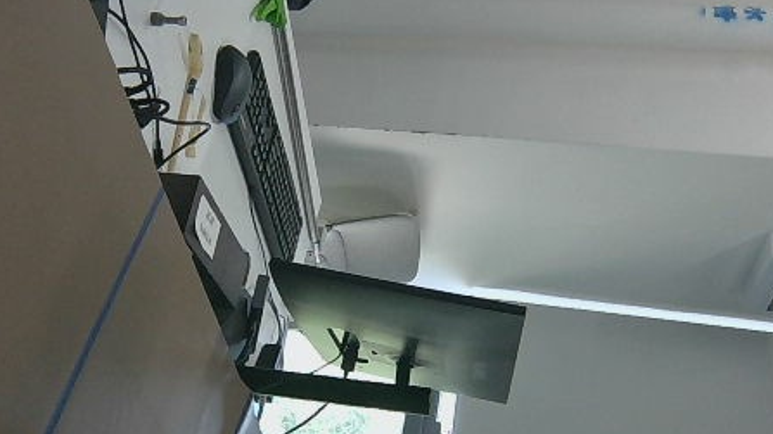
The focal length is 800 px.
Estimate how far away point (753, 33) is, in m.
2.163
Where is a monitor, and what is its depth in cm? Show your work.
Position in the image: (421, 336)
Opposite edges: (291, 312), (516, 356)
Size in the image = √((516 − 291)² + (356 − 312)²) = 229 px
True size ≈ 31.4 cm
Depth = focal length × true size ÷ size in the image = 800 × 31.4 ÷ 229 = 109.7 cm
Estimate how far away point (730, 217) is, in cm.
228.8
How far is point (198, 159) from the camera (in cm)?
108.9
